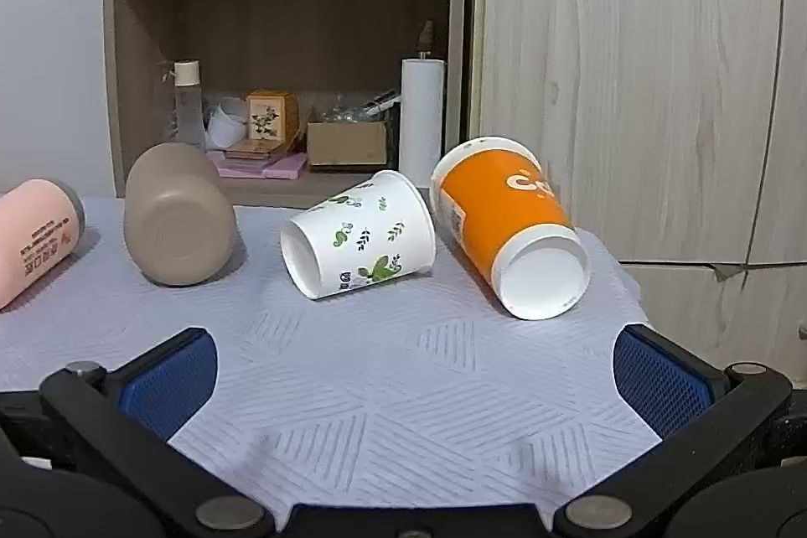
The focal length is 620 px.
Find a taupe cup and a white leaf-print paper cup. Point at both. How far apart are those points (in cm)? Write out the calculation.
Taupe cup: pixel (178, 226), depth ≈ 36.3 cm
White leaf-print paper cup: pixel (359, 235), depth ≈ 36.6 cm
Offset across the image ≈ 11.2 cm
Depth offset = 36.6 - 36.3 = 0.3 cm
Straight-line distance = √(offset across the image² + depth offset²) = √(11.2² + 0.3²) = 11.2 cm
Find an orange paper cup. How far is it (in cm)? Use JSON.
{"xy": [509, 235], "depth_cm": 35.6}
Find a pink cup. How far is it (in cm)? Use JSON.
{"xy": [11, 243], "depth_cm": 32.2}
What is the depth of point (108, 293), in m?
0.36
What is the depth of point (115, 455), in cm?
6.3
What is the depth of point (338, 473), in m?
0.23
